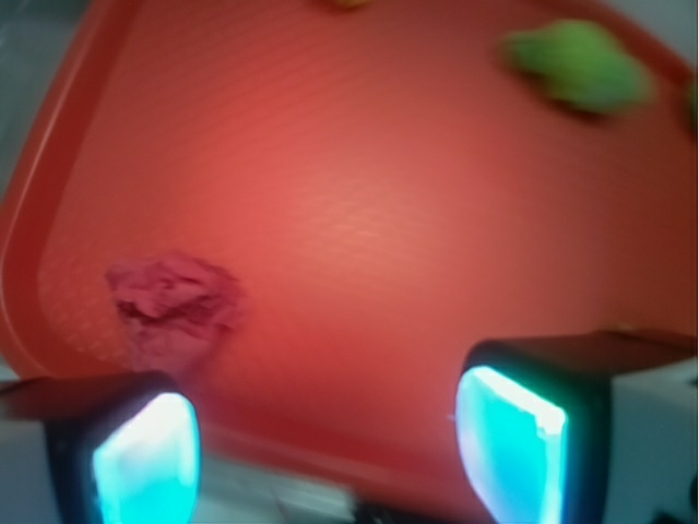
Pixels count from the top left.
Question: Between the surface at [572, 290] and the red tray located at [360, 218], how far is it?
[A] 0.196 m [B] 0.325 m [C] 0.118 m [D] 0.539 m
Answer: C

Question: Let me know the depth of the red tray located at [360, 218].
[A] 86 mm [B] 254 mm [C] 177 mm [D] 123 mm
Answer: C

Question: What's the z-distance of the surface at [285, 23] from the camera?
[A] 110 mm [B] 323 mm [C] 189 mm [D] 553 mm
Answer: C

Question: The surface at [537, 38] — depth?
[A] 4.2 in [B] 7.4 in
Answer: B

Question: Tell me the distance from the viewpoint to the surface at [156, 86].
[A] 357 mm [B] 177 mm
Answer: B

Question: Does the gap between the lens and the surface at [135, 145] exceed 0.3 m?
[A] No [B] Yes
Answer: A

